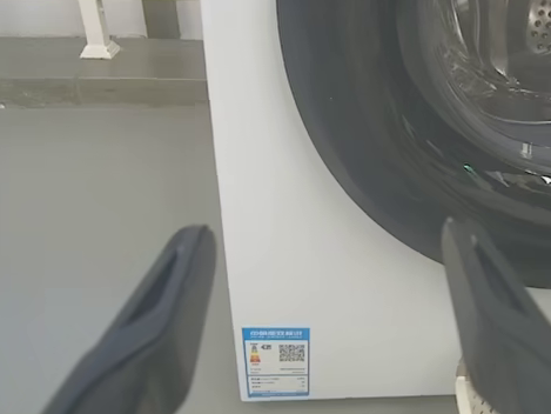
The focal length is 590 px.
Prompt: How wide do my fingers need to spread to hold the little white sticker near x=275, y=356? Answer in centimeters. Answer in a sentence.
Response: The true width of the little white sticker near x=275, y=356 is 6.1 cm.

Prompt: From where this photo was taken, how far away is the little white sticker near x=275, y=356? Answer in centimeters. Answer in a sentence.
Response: From the lens, the little white sticker near x=275, y=356 is about 55.0 cm away.

